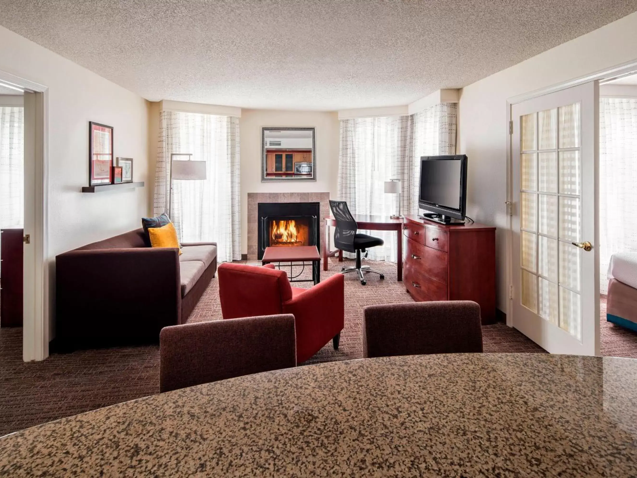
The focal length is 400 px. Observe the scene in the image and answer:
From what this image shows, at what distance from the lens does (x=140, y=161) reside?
5301 mm

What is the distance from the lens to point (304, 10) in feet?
8.15

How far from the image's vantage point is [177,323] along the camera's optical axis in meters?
3.29

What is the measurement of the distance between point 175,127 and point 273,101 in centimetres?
150

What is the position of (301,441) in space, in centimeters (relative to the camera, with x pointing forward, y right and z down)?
(70, -3, 36)

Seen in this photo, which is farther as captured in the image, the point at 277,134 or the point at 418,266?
the point at 277,134

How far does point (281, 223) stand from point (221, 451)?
6016 mm

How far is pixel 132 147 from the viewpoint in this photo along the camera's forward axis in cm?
496

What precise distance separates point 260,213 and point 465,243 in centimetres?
368

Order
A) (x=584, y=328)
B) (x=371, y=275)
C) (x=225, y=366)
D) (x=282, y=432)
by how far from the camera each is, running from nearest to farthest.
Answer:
1. (x=282, y=432)
2. (x=225, y=366)
3. (x=584, y=328)
4. (x=371, y=275)

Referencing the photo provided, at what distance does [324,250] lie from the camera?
589 cm

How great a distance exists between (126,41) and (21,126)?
3437 millimetres

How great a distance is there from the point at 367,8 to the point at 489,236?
7.41ft

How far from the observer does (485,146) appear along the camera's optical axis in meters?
4.06

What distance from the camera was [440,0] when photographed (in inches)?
92.1

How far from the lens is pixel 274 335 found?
47.4 inches

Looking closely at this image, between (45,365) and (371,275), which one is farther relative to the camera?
(371,275)

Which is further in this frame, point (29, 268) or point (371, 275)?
point (371, 275)

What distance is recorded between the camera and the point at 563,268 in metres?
3.02

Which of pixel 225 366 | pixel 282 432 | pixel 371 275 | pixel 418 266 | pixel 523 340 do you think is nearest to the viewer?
pixel 282 432

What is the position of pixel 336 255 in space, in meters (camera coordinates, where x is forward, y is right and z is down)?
(6.86, 0.30, 0.28)

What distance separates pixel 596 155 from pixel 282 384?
273 cm

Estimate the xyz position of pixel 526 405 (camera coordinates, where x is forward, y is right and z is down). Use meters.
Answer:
(0.83, 0.43, 0.34)
